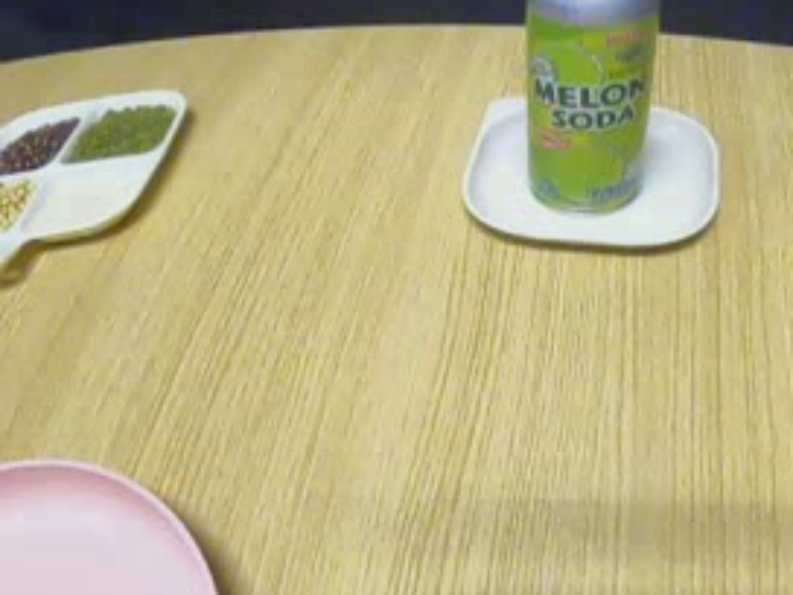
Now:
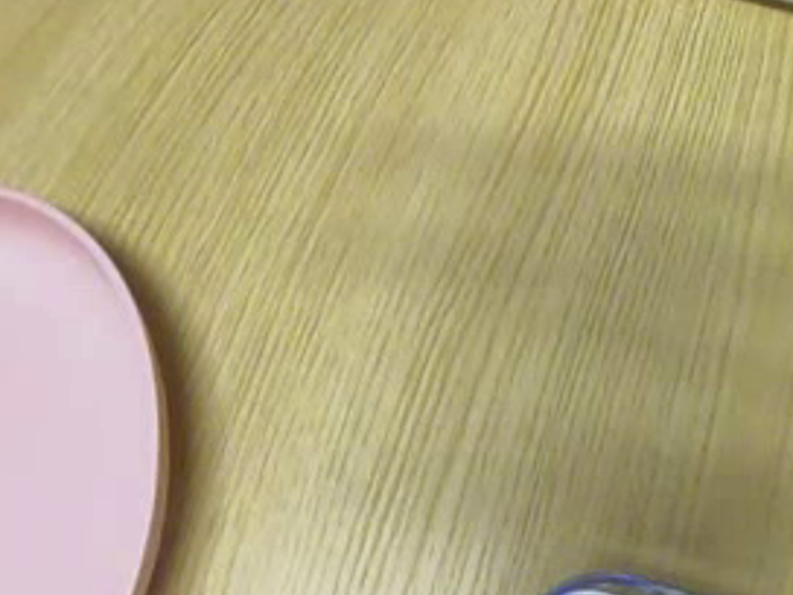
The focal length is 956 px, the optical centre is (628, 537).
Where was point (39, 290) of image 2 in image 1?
[108, 528]
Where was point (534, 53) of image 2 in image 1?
[440, 323]
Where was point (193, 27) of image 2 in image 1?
[184, 330]
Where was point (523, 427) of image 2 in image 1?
[480, 588]
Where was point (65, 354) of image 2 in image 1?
[136, 575]
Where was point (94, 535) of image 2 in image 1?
out of view
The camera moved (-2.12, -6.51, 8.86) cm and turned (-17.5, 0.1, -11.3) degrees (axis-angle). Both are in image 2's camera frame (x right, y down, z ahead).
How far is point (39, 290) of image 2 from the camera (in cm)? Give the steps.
In image 1: (108, 528)
Lens distortion: too large to triangulate
Estimated depth: about 24.7 cm
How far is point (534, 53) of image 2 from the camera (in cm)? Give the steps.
In image 1: (440, 323)
Lens distortion: too large to triangulate
Estimated depth: about 29.9 cm
